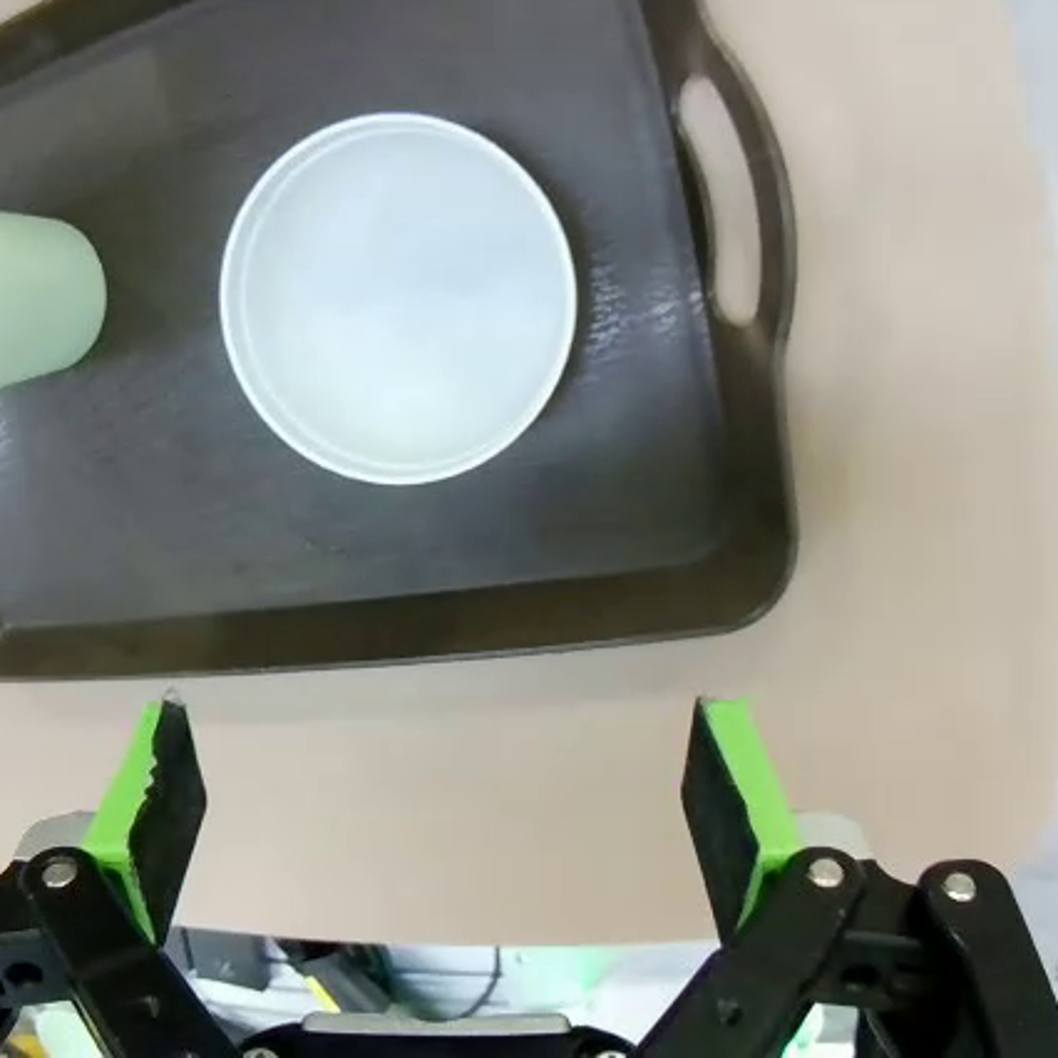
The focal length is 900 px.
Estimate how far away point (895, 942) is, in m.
0.087
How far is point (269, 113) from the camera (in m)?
0.322
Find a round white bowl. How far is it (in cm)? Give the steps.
Position in the image: (401, 301)
Edge pixels: (397, 115), (397, 483)
Size in the image = 483 - 115 = 368 px
Real size ≈ 11.7 cm
Depth = focal length · real size / size in the image = 900 · 11.7 / 368 = 28.6 cm
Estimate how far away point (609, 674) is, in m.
0.341
